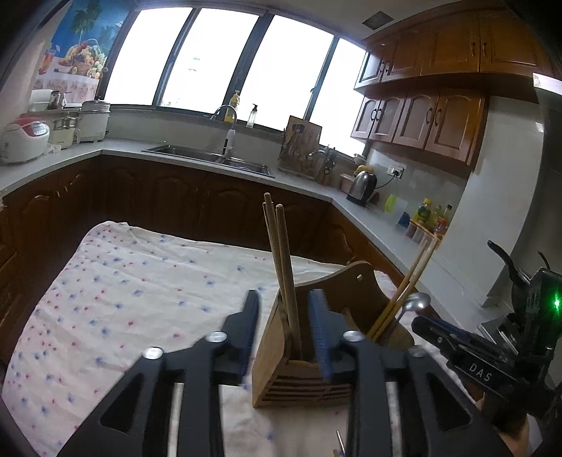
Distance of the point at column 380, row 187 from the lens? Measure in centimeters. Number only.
175.2
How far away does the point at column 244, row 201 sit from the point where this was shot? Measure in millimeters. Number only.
1183
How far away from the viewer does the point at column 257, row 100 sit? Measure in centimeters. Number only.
147.2
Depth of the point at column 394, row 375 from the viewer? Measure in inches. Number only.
2.6
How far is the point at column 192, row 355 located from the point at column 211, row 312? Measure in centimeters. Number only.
26.8
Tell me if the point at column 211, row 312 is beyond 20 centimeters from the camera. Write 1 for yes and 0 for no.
1
